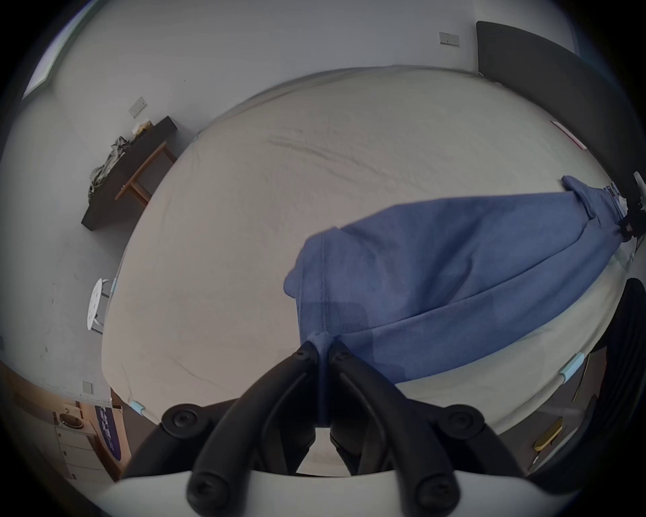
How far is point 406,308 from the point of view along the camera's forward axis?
0.14 m

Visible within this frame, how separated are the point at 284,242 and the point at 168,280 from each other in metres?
0.23

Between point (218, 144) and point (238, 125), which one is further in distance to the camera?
point (238, 125)

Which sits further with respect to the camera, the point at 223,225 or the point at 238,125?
the point at 238,125

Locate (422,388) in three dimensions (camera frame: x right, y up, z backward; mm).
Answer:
(83, -108, -121)

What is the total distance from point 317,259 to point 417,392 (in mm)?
152

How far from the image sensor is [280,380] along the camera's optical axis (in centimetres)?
6.7

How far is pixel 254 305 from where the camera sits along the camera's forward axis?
0.635 ft

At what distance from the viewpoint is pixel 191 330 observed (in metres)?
0.20

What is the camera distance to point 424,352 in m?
0.12

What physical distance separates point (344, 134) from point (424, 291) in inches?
12.87

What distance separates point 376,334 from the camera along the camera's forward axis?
5.48 inches

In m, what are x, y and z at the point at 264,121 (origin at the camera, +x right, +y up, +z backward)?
(-0.192, 0.452, -0.502)

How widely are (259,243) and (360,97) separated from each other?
54.3 centimetres

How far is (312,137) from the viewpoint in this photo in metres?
0.34

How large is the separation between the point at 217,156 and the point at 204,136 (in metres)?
0.50

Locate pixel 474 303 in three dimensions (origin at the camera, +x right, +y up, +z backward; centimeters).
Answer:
(12.6, -3.7, -12.4)

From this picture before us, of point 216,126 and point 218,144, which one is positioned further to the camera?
point 216,126

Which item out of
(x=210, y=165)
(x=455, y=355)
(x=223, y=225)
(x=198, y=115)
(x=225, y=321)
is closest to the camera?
(x=455, y=355)

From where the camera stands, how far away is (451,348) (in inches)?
4.69

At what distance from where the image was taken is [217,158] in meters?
0.45

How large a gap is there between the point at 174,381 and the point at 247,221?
0.827 feet

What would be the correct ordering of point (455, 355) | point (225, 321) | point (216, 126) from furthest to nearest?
point (216, 126), point (225, 321), point (455, 355)
